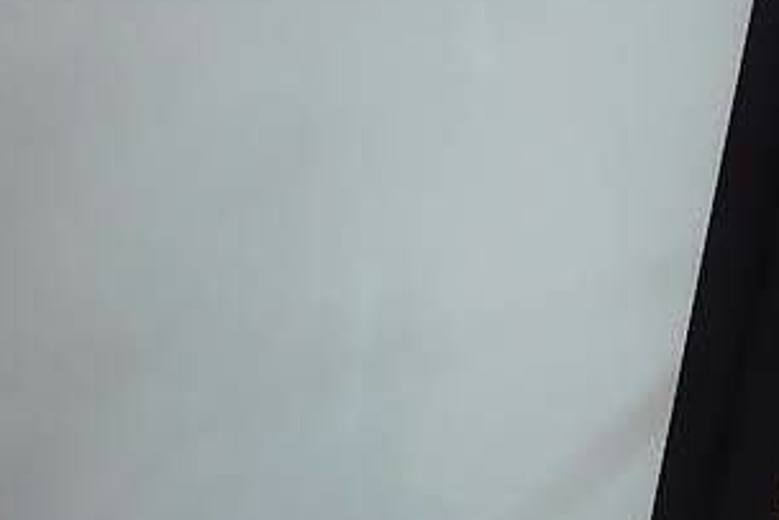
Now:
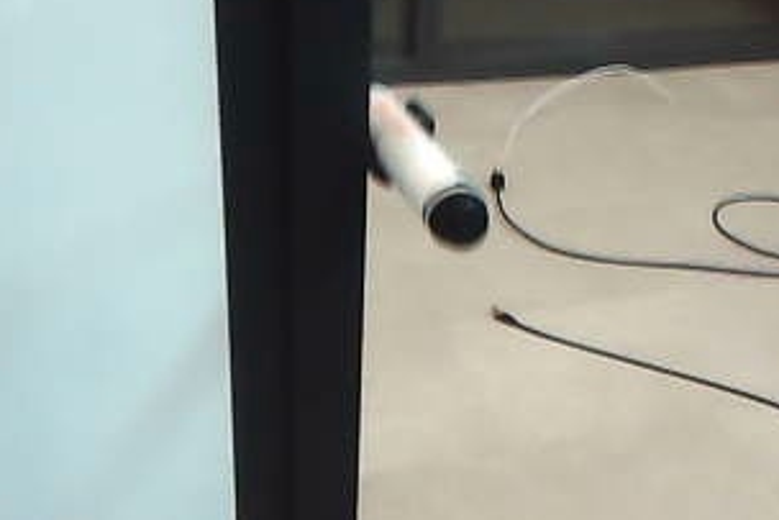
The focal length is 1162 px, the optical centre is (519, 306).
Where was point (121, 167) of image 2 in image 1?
[617, 229]
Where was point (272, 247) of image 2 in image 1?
[737, 322]
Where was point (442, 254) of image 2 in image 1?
out of view
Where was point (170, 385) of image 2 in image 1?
[611, 436]
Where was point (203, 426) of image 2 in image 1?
[632, 481]
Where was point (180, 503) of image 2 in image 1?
out of view
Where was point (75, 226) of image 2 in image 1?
[564, 277]
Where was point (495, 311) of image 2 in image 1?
out of view
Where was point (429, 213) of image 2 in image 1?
out of view
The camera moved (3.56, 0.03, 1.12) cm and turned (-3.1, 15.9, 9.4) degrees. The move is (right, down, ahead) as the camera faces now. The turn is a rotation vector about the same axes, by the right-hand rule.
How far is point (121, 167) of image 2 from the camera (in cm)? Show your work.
Match in image 1: (617, 229)
Lens distortion: small
With the camera's turn undone = (617, 229) rotated by (3.1, -15.9, -9.4) degrees = (273, 175)
Shift in x = 273 - 121 = 152 px
Pixels from centre = 273 - 519 = -246 px
Depth = (focal length * move right - pixels from centre * move ahead) / shift = (1162 * 3.56 - (-246) * 1.12) / 152 = (4136.72 - (-275.52)) / 152 = 4412.24 / 152 = 29.0 cm
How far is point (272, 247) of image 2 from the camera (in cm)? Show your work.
Match in image 1: (737, 322)
Lens distortion: small
With the camera's turn undone = (737, 322) rotated by (3.1, -15.9, -9.4) degrees = (408, 250)
Shift in x = 408 - 272 = 136 px
Pixels from centre = 408 - 519 = -111 px
Depth = (focal length * move right - pixels from centre * move ahead) / shift = (1162 * 3.56 - (-111) * 1.12) / 136 = (4136.72 - (-124.32)) / 136 = 4261.04 / 136 = 31.3 cm
